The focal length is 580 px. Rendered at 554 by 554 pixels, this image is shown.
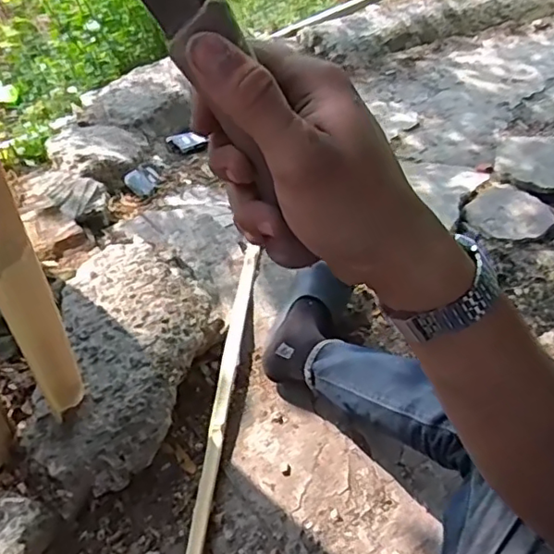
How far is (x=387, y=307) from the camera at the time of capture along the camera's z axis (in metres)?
0.295

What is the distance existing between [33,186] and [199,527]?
0.810 meters

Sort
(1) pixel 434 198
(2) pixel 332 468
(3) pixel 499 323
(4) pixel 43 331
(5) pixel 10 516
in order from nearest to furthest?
1. (3) pixel 499 323
2. (4) pixel 43 331
3. (5) pixel 10 516
4. (2) pixel 332 468
5. (1) pixel 434 198

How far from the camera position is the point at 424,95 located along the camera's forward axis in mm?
1865

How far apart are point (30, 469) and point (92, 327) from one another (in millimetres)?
236

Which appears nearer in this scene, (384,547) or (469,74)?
(384,547)

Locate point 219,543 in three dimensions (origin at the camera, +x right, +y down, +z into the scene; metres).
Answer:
(-0.088, 0.419, 0.926)

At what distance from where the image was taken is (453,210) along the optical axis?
1.409m

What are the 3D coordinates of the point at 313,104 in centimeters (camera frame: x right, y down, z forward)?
(1.6, -7.4, 24.9)

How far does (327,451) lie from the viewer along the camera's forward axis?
1003mm

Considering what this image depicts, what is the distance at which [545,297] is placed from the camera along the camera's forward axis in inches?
47.93

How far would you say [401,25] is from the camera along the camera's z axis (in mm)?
2113

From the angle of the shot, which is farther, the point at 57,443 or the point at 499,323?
the point at 57,443

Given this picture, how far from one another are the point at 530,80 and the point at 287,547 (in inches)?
68.66

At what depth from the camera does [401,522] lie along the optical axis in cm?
94.5

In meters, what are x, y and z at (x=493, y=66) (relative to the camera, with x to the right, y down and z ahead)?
(0.782, -0.761, 2.035)

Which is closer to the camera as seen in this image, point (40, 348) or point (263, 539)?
point (40, 348)

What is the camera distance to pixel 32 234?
1142 mm

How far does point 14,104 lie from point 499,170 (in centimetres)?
212.1

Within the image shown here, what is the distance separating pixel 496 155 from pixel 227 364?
0.988 m

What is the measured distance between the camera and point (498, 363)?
0.956 ft

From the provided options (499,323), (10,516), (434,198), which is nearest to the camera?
(499,323)

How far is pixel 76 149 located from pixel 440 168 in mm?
954
